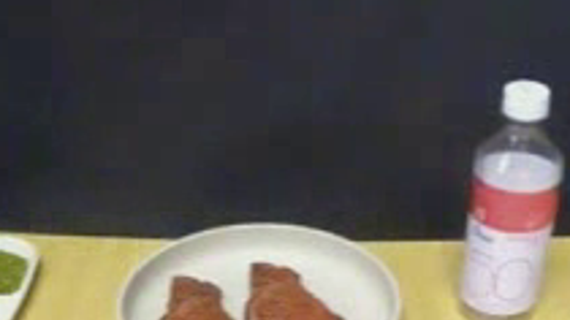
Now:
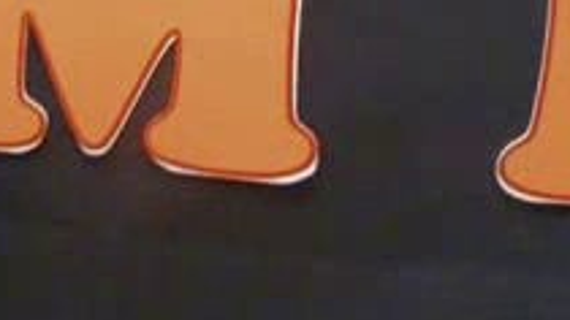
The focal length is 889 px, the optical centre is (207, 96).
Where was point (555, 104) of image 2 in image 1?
out of view
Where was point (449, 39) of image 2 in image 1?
out of view
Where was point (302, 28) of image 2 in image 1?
out of view
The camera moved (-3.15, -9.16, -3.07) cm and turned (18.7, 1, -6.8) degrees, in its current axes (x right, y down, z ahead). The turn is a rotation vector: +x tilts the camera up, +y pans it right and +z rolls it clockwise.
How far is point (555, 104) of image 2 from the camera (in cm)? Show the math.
In image 1: out of view, so can't triangulate
Estimated depth ≈ 65.7 cm
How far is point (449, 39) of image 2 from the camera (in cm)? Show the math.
In image 1: out of view, so can't triangulate
Estimated depth ≈ 67.3 cm
